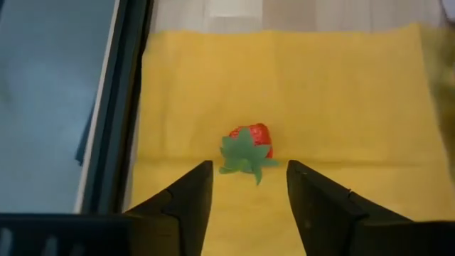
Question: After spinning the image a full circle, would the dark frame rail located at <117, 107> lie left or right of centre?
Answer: Left

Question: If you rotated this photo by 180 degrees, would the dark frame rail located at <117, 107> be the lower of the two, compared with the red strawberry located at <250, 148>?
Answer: Yes

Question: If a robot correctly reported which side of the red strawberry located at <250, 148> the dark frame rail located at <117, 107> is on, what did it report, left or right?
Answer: Left

